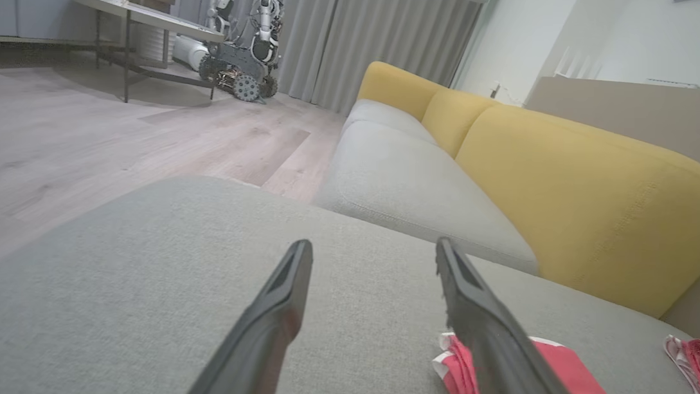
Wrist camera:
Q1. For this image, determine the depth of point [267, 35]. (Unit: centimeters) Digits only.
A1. 263.6

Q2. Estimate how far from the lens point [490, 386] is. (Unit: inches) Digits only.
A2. 2.3

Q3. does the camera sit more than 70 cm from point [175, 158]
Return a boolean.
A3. true

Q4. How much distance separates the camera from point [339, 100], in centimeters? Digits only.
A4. 365.3

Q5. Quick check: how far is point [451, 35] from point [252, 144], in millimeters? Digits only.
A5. 2630

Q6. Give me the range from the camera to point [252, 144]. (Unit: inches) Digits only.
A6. 70.9

